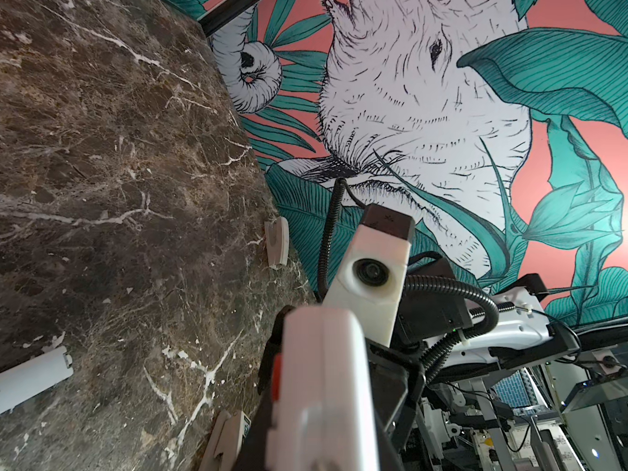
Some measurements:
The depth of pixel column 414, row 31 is 26.8 inches.
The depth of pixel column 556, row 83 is 24.9 inches.
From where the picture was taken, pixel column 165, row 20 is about 23.2 inches away.
